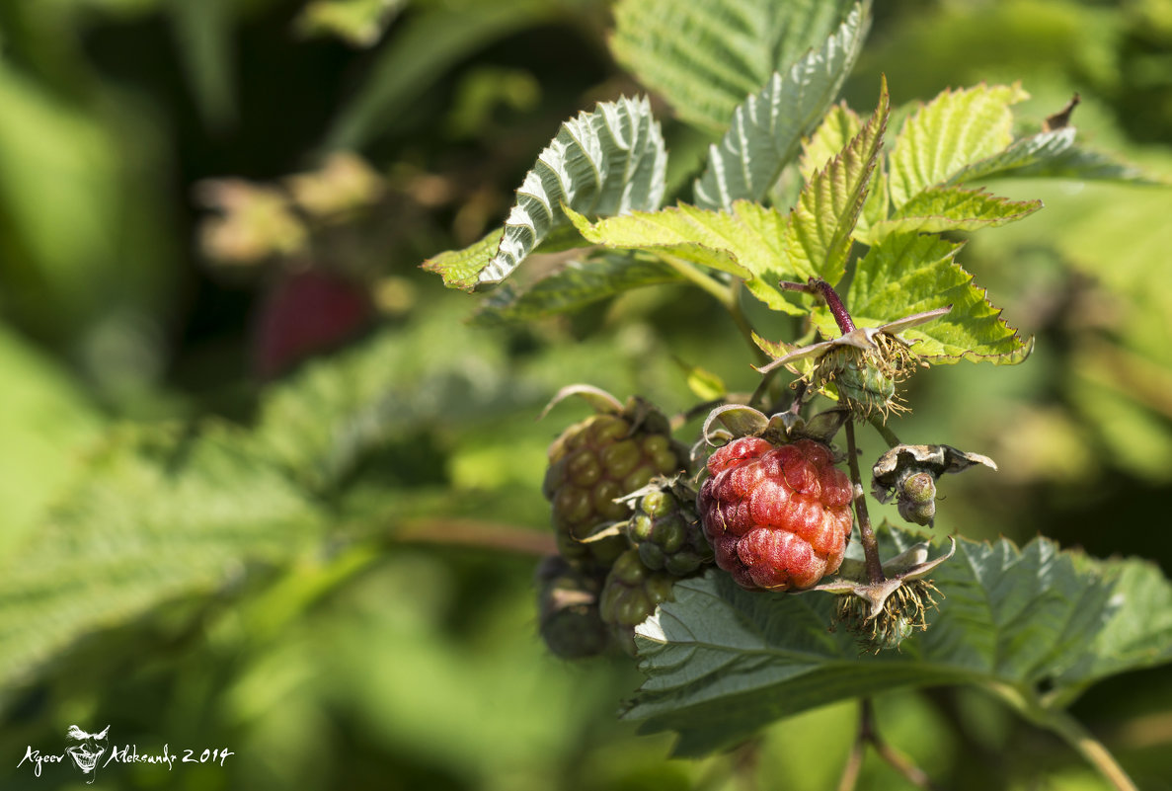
What depth would a depth sensor at the camera report for the plant stem at <863, 511>? [cm] Number only. -> 17.9
Tell me the distance between the camera and the green leaf at <571, 180>. [cm] Number only. -> 18.3
Give the depth of the surface at <673, 576> relative to the camera. [cm] Number only. -> 19.2
The surface at <688, 567> — depth? [cm] Number only. -> 18.7
Tell me the distance from the viewpoint to the red raspberry at <776, 513>. [cm] Number only. -> 17.4
